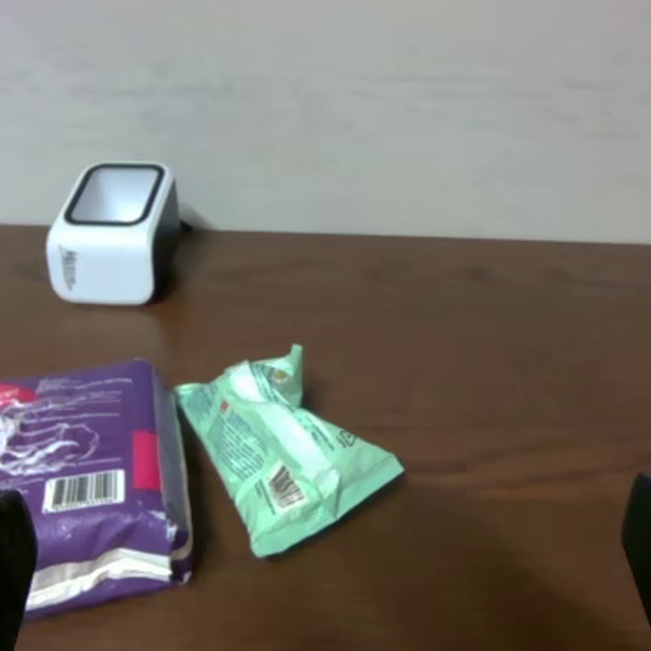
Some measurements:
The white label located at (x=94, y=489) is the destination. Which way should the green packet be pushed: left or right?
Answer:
left
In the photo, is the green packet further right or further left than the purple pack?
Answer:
right
